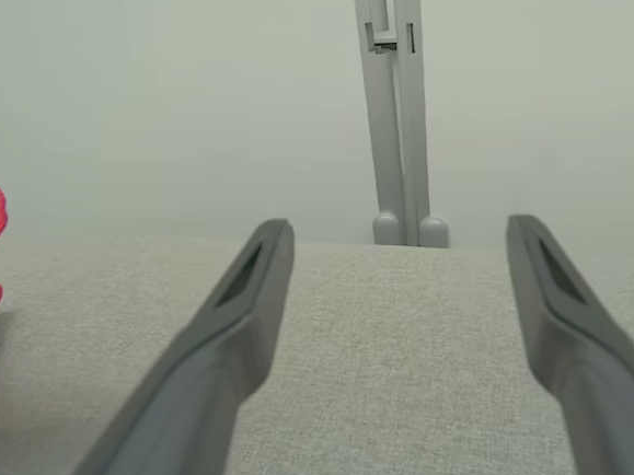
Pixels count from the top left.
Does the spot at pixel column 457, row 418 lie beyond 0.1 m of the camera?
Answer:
yes
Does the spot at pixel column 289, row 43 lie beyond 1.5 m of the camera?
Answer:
no
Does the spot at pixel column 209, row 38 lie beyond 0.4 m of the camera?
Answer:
yes
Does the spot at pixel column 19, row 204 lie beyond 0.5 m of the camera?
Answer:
yes
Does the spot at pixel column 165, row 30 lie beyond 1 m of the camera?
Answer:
no
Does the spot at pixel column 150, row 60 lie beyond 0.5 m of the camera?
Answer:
yes
